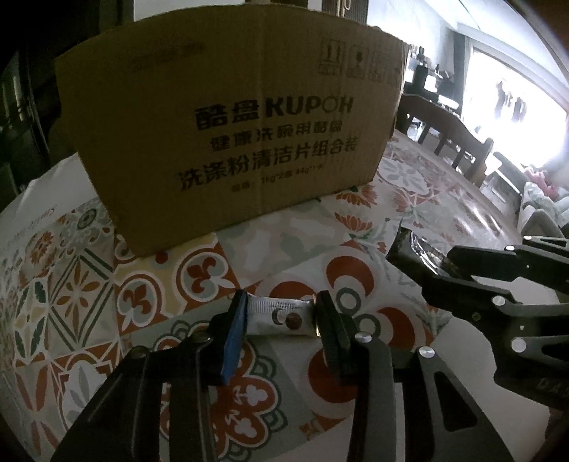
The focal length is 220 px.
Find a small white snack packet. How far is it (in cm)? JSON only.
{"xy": [279, 317], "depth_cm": 11.1}
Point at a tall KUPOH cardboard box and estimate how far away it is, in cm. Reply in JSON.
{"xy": [235, 135], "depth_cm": 10.7}
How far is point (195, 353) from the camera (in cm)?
6.8
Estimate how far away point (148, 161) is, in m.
0.09
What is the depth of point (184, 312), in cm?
11.9
